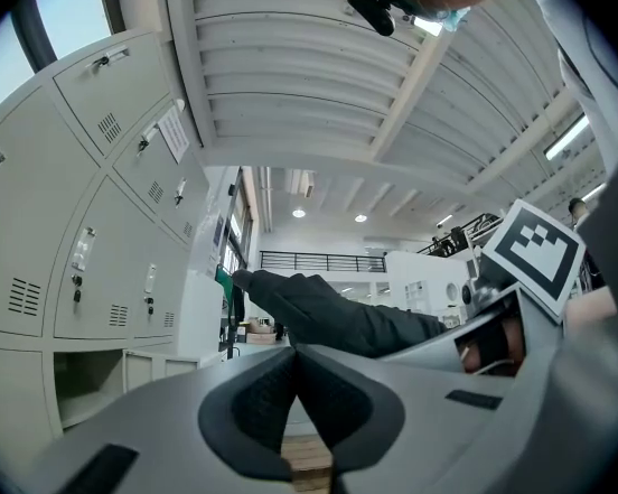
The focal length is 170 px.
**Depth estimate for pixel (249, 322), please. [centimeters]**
412.5 cm

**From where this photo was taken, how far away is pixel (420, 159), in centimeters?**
181.6 cm

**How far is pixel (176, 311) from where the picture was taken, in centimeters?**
61.0 cm

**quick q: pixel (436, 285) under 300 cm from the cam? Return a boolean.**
false

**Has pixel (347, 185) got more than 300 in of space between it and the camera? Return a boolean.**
false

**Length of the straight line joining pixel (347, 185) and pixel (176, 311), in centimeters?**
503.9 cm

